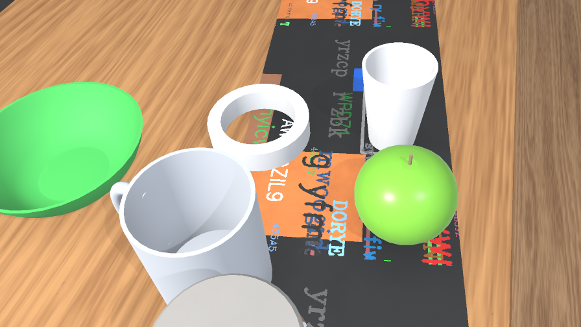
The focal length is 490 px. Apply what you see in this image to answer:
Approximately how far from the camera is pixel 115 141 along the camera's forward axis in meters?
0.51

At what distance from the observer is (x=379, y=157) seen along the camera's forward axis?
388 mm

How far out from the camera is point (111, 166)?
49.7cm

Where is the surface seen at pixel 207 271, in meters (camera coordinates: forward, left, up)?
(0.315, 0.053, -0.069)

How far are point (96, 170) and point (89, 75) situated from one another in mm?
169

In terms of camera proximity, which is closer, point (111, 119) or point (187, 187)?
point (187, 187)

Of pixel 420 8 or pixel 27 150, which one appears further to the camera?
pixel 420 8

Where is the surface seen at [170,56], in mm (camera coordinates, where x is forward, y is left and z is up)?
(620, 152, 135)

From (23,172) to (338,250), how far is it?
325 millimetres

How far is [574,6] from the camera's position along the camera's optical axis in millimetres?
1651

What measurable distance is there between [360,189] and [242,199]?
9.3 cm

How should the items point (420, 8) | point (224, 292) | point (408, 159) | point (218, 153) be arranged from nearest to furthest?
1. point (224, 292)
2. point (218, 153)
3. point (408, 159)
4. point (420, 8)

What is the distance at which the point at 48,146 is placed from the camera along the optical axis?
1.695 ft

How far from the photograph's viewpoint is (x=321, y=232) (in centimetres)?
42.8

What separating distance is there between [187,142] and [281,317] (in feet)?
1.06

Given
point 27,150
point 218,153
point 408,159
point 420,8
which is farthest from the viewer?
point 420,8

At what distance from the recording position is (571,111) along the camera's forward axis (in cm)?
133.4

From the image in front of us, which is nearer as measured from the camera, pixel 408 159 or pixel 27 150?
pixel 408 159

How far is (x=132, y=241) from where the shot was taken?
0.31 metres

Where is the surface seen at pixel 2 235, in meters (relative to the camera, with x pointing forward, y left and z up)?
(0.455, 0.266, -0.067)

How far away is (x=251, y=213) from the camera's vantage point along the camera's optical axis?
1.041ft

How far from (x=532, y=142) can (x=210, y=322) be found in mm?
1243

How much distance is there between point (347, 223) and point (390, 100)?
11.3 cm
